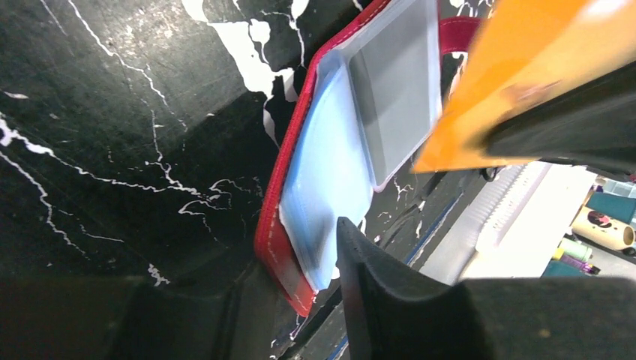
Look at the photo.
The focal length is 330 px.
[request] lateral offset of the orange credit card at x=550, y=44 from the gripper fingers?
[reply] That's 6.3 cm to the right.
[request] What is the distance between the camera and the orange credit card at x=550, y=44?
[reply] It's 8.1 cm away.
